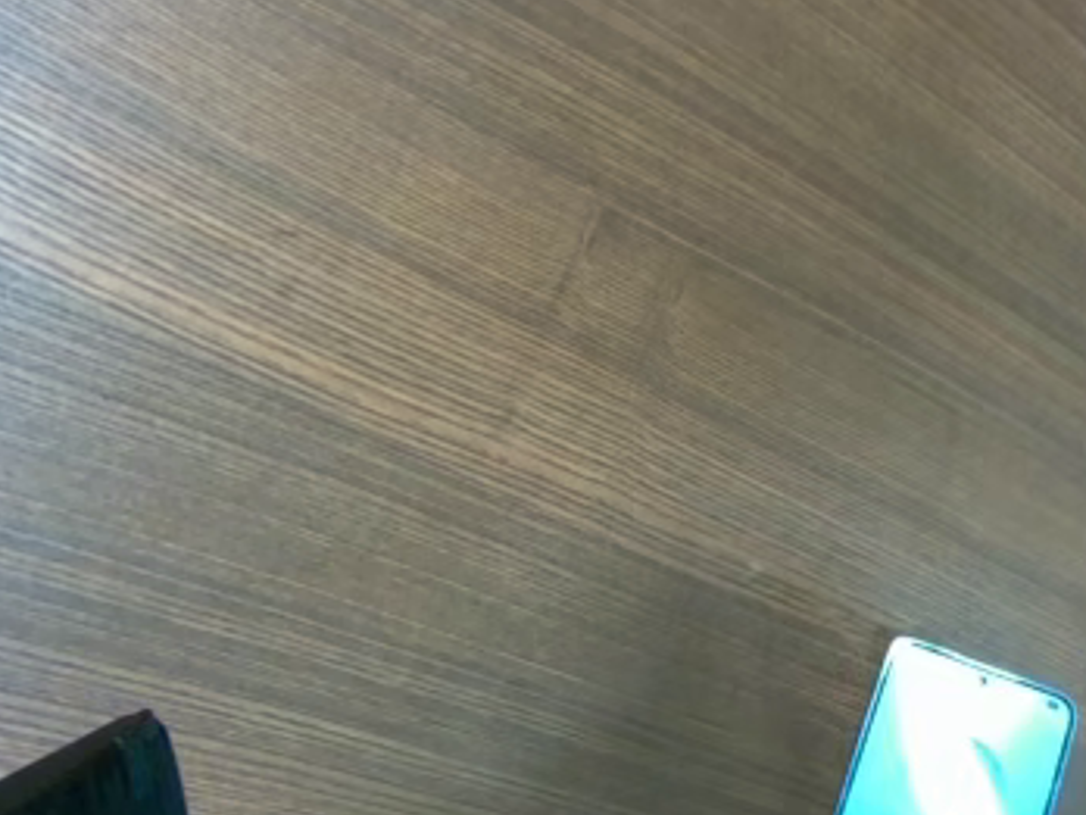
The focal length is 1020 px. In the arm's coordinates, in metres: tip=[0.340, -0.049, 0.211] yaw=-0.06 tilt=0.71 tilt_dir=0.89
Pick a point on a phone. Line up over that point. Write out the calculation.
Phone: pixel (965, 744)
Spot straight below the gripper: (335, 597)
Error right in the image: about 0.233 m
Error up in the image: about -0.062 m
Image right, in the arm's axes = (cos(yaw), sin(yaw)) = (cos(-0.06), sin(-0.06)) = (0.998, -0.060)
Image up, in the arm's axes = (-sin(yaw), cos(yaw)) = (0.060, 0.998)
Move = error right * image right + error up * image up = 0.233 * (0.998, -0.060) + (-0.062) * (0.060, 0.998) = (0.229, -0.076) m
Target = tip + move = (0.340, -0.049) + (0.229, -0.076) = (0.569, -0.125) m
Distance to move = sqrt(0.229^2 + (-0.076)^2) = 0.241 m
Already lined up (within 0.02 m)? 0.241 >= 0.02, so no
